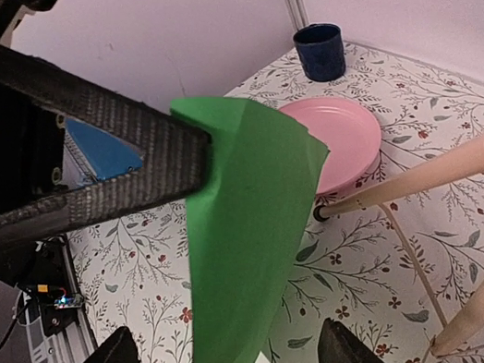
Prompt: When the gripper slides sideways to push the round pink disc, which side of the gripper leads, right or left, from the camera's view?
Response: right

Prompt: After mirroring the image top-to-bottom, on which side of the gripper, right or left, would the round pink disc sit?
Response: right

